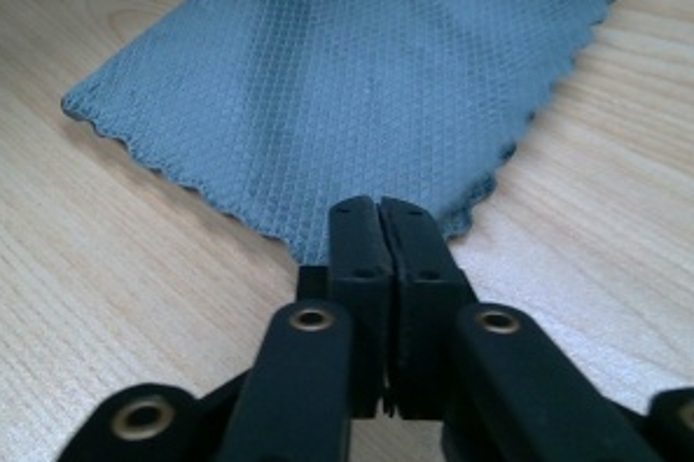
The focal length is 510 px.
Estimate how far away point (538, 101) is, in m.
0.144
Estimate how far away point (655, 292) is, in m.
0.115
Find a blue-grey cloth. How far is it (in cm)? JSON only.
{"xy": [347, 78], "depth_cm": 15.2}
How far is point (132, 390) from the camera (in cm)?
6.2
